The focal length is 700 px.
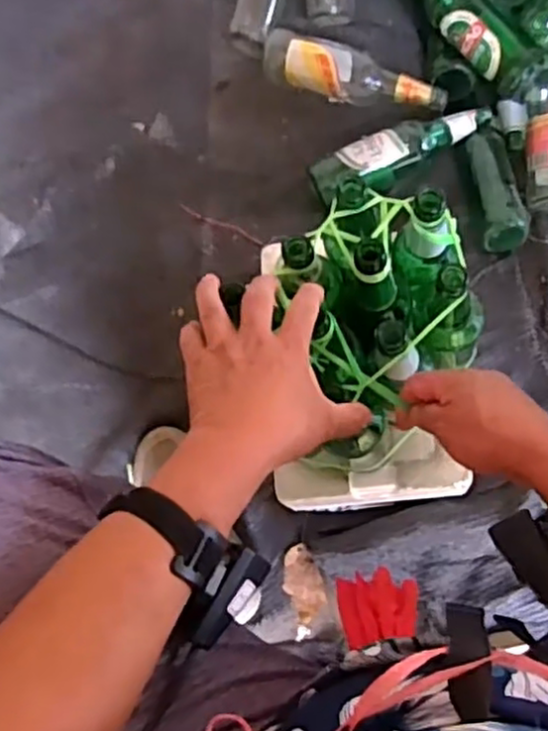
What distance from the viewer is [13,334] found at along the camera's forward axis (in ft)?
3.378

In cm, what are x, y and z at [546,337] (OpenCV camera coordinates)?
(37.3, -3.8, 92.4)

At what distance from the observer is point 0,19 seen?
1177 mm

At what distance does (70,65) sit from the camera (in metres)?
1.139

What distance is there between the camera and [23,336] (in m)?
1.026

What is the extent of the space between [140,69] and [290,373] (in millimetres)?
784

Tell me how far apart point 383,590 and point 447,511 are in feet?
1.091

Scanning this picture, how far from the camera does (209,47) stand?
111.8 cm

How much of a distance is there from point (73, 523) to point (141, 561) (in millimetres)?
93

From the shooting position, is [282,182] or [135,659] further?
[282,182]

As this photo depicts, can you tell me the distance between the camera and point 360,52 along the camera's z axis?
102.2 cm

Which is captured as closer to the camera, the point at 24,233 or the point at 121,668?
the point at 121,668

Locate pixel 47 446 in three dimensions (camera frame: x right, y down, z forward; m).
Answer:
(-0.293, 0.112, 0.976)

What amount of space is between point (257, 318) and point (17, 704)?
29.7cm

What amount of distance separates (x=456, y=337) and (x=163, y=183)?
0.559m

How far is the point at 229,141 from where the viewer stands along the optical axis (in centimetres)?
106.9

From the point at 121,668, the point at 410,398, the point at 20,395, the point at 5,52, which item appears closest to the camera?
the point at 121,668

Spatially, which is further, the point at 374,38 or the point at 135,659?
the point at 374,38

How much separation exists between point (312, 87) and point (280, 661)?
78.9 cm

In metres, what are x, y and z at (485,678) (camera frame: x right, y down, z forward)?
(0.105, 0.157, 0.327)

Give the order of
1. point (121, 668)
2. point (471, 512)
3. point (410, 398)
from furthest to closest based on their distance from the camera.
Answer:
point (471, 512) > point (410, 398) > point (121, 668)

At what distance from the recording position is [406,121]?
3.145 ft

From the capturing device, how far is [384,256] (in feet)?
1.890
